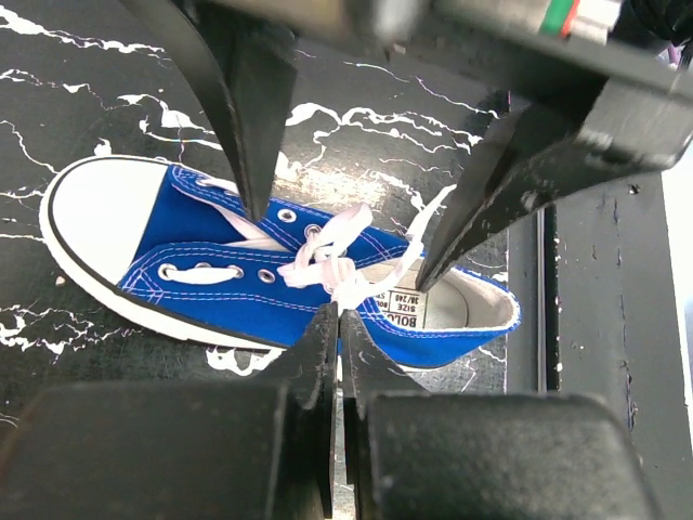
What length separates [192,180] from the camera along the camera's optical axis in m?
0.222

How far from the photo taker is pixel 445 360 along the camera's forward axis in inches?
9.71

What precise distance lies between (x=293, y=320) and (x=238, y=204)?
67mm

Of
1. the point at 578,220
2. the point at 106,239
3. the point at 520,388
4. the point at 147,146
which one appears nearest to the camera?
the point at 106,239

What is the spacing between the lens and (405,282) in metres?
0.270

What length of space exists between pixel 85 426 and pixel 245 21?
0.123m

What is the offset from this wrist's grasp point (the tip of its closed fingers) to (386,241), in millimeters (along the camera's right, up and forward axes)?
(22, 31, 75)

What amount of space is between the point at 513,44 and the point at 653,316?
0.349 metres

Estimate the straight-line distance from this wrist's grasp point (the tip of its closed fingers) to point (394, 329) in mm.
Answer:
73

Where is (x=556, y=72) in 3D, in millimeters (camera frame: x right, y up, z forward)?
(45, 42, 91)

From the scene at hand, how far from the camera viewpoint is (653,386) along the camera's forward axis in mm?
326

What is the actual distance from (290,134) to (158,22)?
0.193 meters

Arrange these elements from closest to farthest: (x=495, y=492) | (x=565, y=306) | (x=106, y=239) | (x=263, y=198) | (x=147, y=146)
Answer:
(x=495, y=492)
(x=263, y=198)
(x=106, y=239)
(x=147, y=146)
(x=565, y=306)

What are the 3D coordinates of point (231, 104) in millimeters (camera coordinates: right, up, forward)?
(-37, 50, 132)

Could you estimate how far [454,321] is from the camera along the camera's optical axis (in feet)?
0.877

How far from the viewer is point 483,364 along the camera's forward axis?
11.60 inches

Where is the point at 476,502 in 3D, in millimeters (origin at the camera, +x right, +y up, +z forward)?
(10, -19, 33)

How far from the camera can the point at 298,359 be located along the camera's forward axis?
95 millimetres

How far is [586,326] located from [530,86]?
10.71 inches

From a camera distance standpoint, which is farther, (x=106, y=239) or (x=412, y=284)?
(x=412, y=284)

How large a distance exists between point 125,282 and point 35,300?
63 mm

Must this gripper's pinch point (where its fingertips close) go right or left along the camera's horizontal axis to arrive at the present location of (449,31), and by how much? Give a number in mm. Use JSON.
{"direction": "right", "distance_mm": 24}

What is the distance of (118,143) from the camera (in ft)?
0.858

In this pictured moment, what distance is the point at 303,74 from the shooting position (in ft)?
1.023

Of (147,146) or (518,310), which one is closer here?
(518,310)

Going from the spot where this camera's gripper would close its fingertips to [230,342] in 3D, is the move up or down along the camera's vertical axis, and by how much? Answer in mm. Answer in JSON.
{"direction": "down", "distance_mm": 24}

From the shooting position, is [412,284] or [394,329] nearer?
[394,329]
